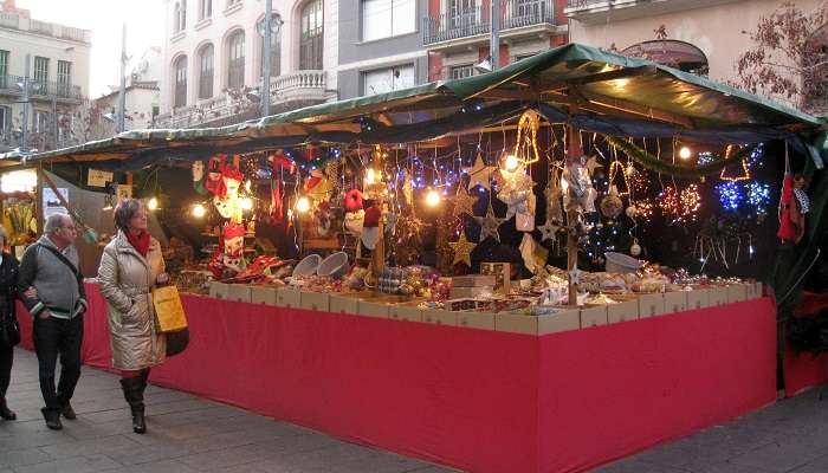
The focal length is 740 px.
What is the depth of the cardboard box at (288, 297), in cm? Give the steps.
Edge pixels: (276, 297), (300, 297)
Real span ~ 21.1 cm
Span in pixels = 300 - 276 = 24 px
Distance from the camera = focal length * real span / span in pixels = 740 * 21.1 / 24 = 650.6 cm
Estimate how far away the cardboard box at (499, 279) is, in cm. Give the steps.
Edge pixels: (500, 262), (500, 294)
Real span ~ 28.8 cm
Span in pixels = 294 - 262 = 32 px
Distance from the camera = focal length * real span / span in pixels = 740 * 28.8 / 32 = 666.0 cm
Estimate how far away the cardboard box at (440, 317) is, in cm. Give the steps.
Edge pixels: (423, 315), (456, 318)
Real span ~ 22.5 cm
Span in pixels = sqrt((456 - 423)**2 + (318 - 315)**2) = 33 px
Distance from the camera = focal length * real span / span in pixels = 740 * 22.5 / 33 = 504.5 cm
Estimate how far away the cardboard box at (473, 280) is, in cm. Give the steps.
Edge pixels: (451, 281), (495, 281)
Real span ~ 36.9 cm
Span in pixels = 495 - 451 = 44 px
Distance from the camera = focal length * real span / span in pixels = 740 * 36.9 / 44 = 620.6 cm
